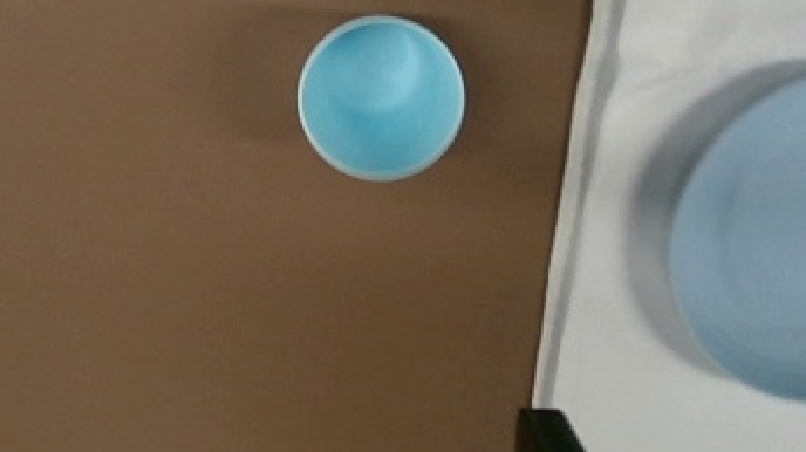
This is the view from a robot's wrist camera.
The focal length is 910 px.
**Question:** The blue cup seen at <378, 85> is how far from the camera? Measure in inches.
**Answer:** 19.0

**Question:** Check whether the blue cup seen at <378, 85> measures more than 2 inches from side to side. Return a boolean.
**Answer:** true

